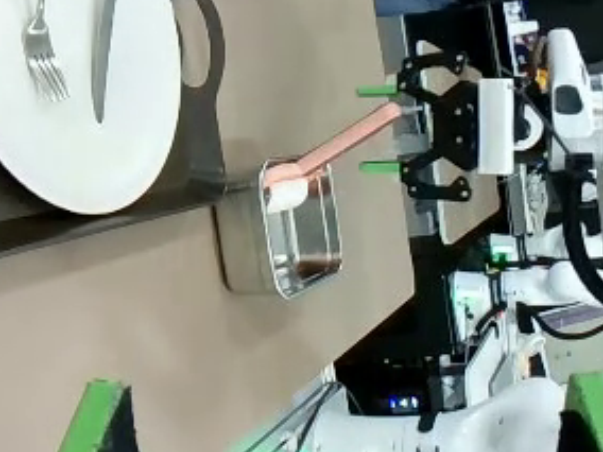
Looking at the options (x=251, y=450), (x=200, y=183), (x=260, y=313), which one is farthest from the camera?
(x=251, y=450)

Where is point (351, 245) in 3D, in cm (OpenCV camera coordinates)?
(6.6, 2.6, 102.0)

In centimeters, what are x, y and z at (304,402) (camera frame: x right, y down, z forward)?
(0.4, 27.4, 118.0)

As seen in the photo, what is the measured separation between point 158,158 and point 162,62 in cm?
8.0

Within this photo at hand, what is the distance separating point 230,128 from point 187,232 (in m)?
0.137

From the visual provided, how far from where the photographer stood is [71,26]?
0.500 meters

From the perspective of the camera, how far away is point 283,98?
860 mm

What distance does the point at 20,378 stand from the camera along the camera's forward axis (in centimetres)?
44.2

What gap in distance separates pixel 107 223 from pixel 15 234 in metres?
0.087

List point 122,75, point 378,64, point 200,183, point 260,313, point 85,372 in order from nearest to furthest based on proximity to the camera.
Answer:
point 85,372, point 122,75, point 200,183, point 260,313, point 378,64

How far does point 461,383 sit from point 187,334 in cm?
172.3

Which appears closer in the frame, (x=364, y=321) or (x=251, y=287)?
(x=251, y=287)

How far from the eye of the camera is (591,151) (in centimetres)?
63.4

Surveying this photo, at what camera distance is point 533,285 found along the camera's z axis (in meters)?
2.160

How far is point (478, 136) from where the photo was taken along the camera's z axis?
630 millimetres

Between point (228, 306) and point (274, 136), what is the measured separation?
0.222 metres

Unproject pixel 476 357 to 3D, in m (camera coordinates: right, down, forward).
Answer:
(0.532, 0.406, 2.296)

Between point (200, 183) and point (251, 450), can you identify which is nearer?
point (200, 183)

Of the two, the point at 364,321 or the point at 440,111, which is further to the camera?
the point at 364,321

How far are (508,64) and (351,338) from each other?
3402 millimetres

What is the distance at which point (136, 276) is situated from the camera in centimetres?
56.9

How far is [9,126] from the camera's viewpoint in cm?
43.1

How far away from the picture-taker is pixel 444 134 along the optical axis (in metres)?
0.684
